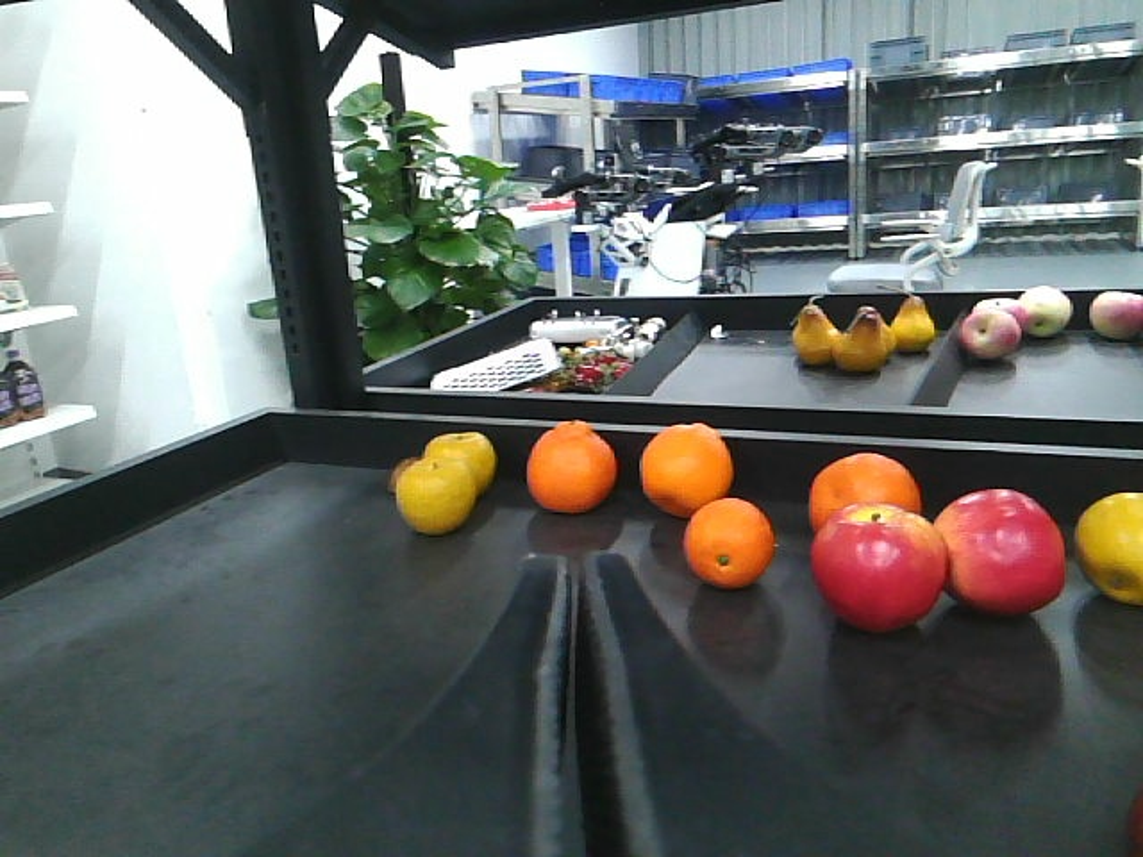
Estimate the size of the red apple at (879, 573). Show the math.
Physical size ≈ 9.3 cm
Edge pixels: (879, 504), (879, 631)
Apparent size = 631 - 504 = 127 px
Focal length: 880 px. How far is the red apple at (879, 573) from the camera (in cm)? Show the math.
Depth = focal length * physical size / apparent size = 880 * 9.3 / 127 = 64.4 cm
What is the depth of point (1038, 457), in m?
0.81
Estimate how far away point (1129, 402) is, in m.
1.12
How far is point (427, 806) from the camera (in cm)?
6.3
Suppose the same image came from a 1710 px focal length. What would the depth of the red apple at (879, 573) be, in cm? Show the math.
Depth = focal length * physical size / apparent size = 1710 * 9.3 / 127 = 125.2 cm
